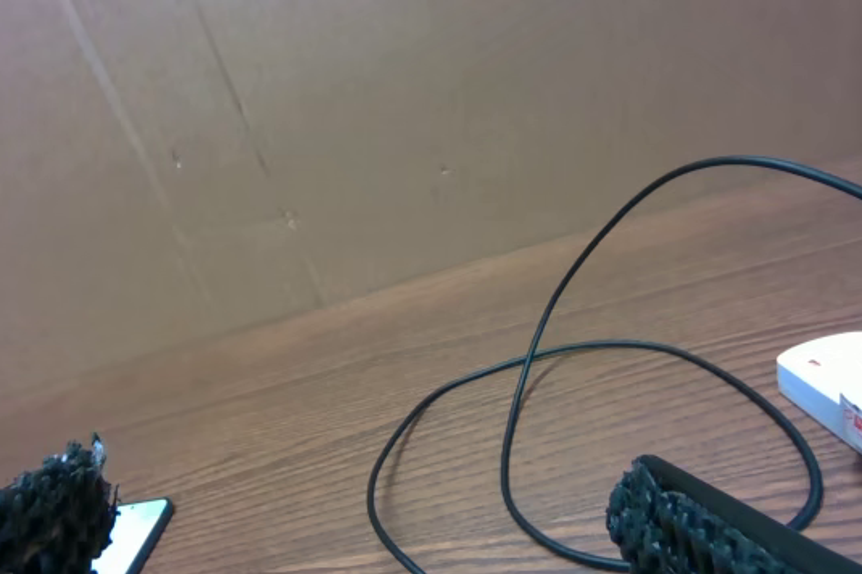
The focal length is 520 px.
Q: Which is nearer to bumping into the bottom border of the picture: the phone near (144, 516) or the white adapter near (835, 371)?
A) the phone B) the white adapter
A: A
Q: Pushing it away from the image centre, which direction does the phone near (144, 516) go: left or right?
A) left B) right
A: A
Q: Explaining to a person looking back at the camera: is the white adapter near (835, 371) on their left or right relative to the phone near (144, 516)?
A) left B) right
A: A
